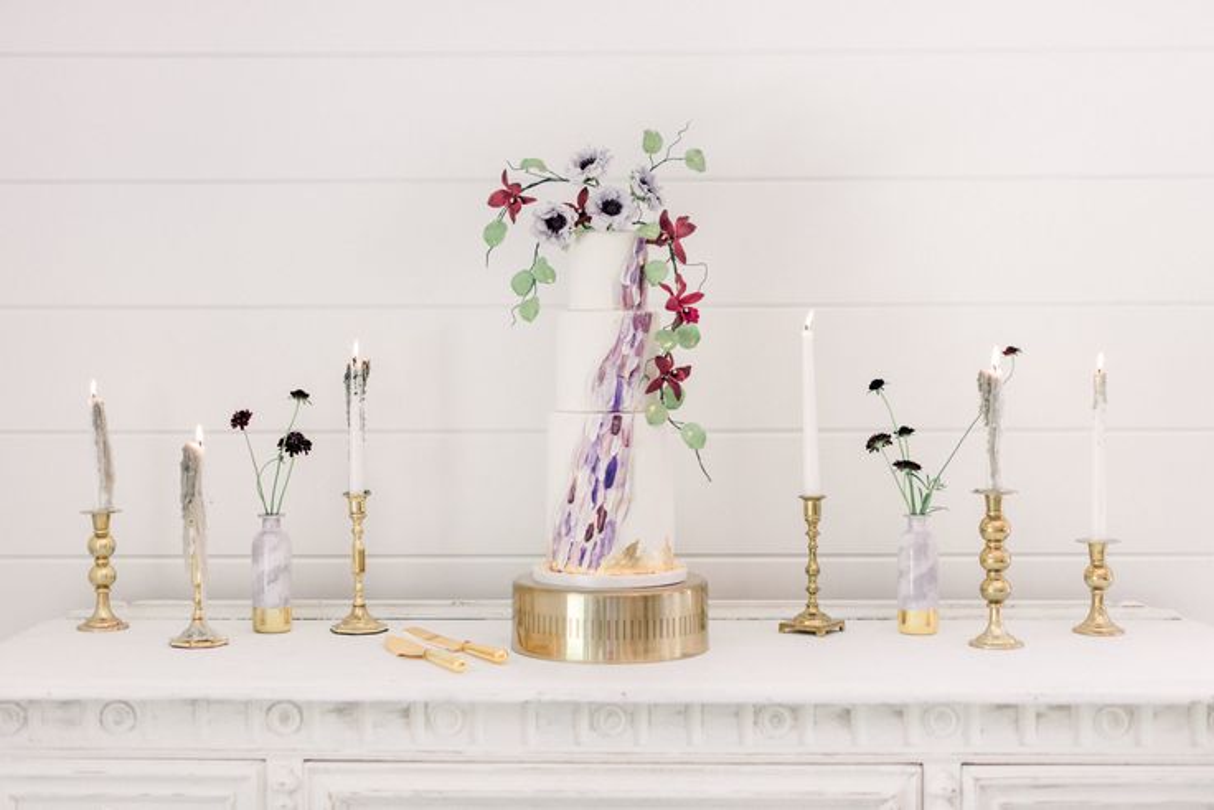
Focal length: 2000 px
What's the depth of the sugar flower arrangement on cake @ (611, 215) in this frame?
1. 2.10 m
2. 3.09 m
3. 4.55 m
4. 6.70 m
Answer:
2
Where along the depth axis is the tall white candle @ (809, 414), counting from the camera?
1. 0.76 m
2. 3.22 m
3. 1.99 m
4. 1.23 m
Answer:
2
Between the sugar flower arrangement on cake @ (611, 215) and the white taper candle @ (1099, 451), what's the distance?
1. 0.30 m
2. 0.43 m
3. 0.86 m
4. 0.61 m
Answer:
3
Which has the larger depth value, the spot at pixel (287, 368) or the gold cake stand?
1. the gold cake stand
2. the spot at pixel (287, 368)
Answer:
2
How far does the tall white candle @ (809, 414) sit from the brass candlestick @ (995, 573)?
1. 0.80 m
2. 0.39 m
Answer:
2
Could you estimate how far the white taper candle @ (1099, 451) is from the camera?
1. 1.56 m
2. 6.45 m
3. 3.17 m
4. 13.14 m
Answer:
3
